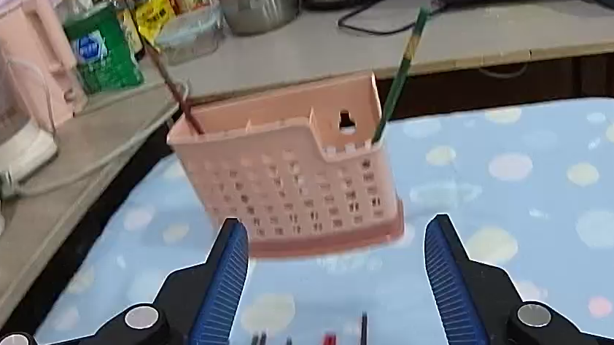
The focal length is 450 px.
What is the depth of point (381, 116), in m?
0.364
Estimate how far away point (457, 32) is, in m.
0.732
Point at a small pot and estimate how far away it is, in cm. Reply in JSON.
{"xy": [258, 1], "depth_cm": 93.7}
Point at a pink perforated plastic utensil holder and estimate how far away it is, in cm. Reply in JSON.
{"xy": [290, 163], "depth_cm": 37.7}
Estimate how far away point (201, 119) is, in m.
0.431
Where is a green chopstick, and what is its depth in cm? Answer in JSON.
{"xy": [396, 90], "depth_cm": 34.7}
